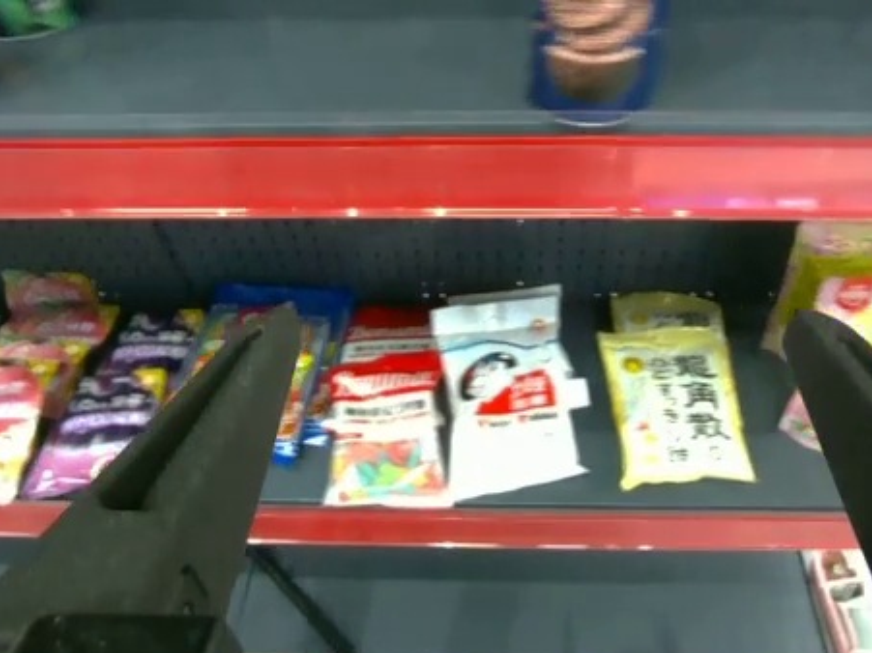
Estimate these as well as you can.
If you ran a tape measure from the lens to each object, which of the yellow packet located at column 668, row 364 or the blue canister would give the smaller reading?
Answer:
the blue canister
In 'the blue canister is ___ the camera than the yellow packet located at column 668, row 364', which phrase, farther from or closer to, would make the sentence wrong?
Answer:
farther from
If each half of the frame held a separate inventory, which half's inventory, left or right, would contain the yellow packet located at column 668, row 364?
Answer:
right
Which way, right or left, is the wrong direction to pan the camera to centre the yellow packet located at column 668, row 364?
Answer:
left
